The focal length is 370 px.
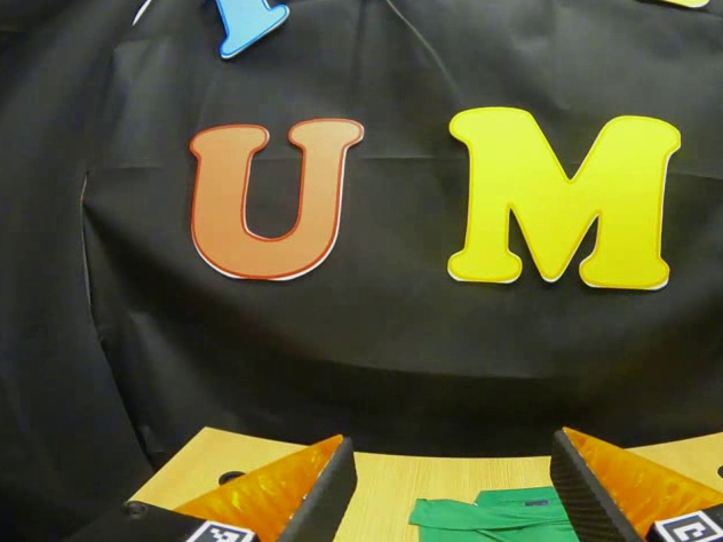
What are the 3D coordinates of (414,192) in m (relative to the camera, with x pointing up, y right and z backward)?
(0.117, 0.067, -0.469)

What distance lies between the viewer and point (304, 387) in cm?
56.2

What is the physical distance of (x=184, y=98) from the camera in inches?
20.26

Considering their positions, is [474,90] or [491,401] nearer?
[474,90]

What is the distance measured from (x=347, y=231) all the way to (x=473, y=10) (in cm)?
41.8

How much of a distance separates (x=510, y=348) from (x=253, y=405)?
450 millimetres

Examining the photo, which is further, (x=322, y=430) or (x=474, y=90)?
(x=322, y=430)

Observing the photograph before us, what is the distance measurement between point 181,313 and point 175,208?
195 millimetres

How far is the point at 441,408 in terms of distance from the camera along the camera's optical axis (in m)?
0.521

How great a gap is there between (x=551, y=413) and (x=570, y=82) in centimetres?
57.8

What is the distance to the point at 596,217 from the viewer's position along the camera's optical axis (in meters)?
0.418

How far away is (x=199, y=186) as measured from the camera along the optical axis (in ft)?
1.750

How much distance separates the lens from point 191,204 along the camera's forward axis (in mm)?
541

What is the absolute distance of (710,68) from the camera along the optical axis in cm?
30.2

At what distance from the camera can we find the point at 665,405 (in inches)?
17.25

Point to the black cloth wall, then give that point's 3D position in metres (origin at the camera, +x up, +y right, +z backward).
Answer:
(460, 345), at (-0.121, 0.137, -0.493)

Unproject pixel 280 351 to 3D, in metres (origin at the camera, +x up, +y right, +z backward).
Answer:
(-0.139, -0.131, -0.555)
